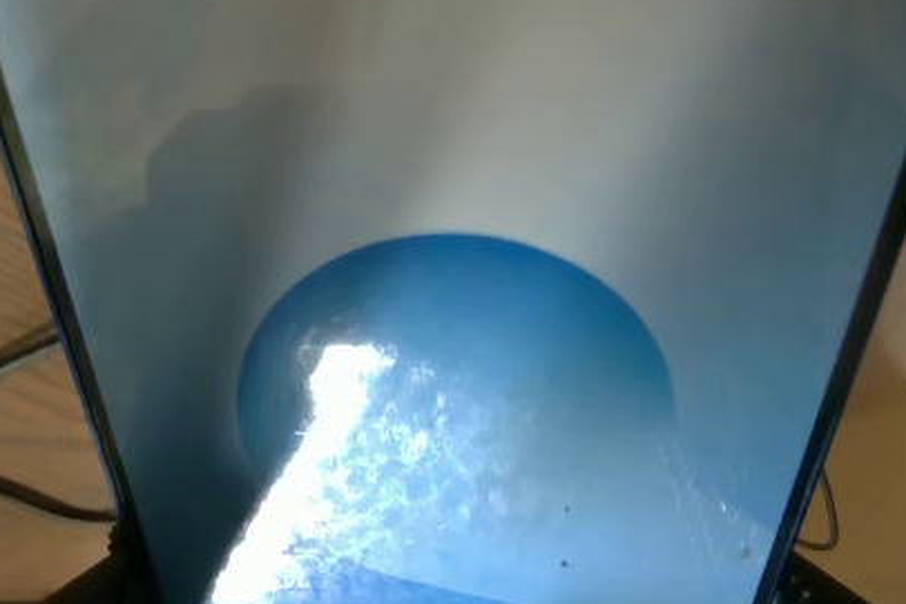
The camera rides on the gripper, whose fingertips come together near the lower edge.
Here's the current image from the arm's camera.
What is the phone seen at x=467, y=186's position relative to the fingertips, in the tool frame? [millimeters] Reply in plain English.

To get to the phone seen at x=467, y=186: 2 millimeters to the right, 56 millimeters up and 8 millimeters back.

